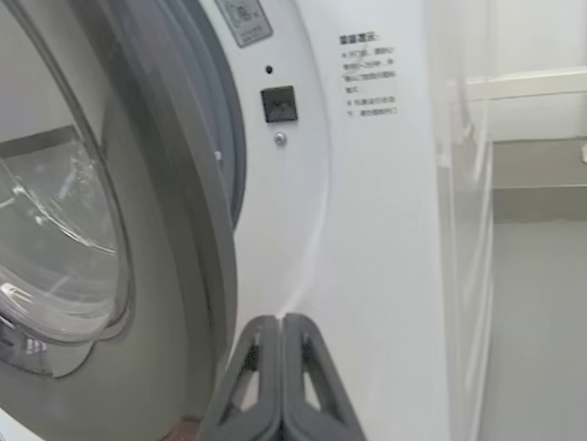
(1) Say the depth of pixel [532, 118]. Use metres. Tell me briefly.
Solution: The distance from the camera to pixel [532, 118] is 1.219m.
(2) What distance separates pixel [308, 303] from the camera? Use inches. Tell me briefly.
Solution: From the lens, pixel [308, 303] is about 16.6in away.
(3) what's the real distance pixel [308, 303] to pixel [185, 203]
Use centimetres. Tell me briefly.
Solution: The segment joining pixel [308, 303] and pixel [185, 203] has a length of 19.3cm.
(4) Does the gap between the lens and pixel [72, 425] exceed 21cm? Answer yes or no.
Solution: yes
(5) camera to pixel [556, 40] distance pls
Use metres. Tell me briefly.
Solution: In camera coordinates, pixel [556, 40] has a depth of 1.145m.
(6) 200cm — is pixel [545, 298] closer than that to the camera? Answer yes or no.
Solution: yes
